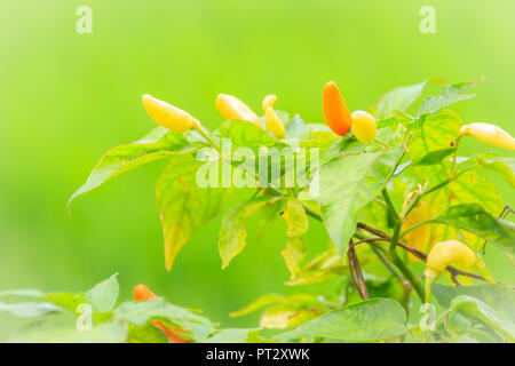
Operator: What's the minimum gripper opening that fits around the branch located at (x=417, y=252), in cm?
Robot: 0.3 cm
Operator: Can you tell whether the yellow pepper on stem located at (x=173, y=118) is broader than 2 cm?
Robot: no
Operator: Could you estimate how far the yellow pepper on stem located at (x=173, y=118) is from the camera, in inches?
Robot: 14.8 in
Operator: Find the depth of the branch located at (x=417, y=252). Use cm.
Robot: 39.8 cm
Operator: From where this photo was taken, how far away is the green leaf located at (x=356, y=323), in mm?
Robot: 318 mm
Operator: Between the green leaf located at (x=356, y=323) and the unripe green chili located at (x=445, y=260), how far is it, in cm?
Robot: 5.6 cm
